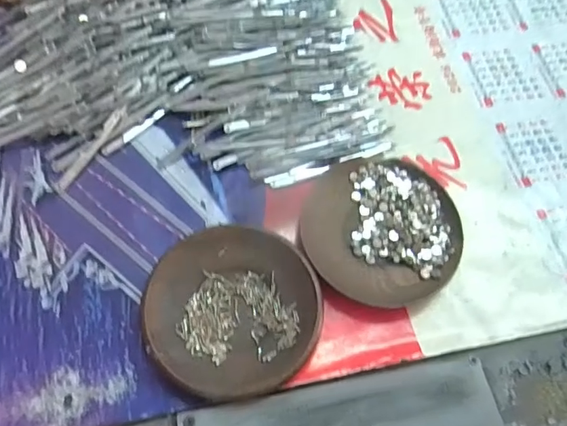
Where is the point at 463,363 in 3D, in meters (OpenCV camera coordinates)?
(0.118, 0.098, 0.312)

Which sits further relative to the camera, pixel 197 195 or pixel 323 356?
pixel 197 195

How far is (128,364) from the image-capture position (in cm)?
30.5

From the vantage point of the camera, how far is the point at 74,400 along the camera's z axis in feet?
0.960

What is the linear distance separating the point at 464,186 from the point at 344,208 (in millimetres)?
103

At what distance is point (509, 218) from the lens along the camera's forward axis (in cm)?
37.2

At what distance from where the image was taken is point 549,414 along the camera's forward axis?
0.309 m

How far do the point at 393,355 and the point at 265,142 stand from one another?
0.181m

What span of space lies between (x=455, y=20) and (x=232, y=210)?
296 millimetres

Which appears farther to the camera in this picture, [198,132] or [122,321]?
[198,132]

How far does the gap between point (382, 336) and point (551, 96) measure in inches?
11.01

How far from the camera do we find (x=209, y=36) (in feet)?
1.253

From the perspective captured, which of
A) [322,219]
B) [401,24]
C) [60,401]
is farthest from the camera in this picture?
[401,24]

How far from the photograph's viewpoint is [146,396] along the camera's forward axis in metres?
0.296

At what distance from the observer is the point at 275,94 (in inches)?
14.93

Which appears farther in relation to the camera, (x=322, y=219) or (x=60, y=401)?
(x=322, y=219)

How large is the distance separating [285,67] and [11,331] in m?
0.272

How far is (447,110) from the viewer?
0.413 m

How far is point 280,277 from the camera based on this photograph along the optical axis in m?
0.329

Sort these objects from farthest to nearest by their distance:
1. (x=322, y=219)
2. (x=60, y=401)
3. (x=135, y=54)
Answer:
(x=135, y=54) > (x=322, y=219) > (x=60, y=401)

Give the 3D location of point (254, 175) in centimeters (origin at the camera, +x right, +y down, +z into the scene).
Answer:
(-2.2, -2.9, 36.5)

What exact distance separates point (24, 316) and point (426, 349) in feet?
0.881

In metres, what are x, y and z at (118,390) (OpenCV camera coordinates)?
(-0.102, 0.110, 0.296)
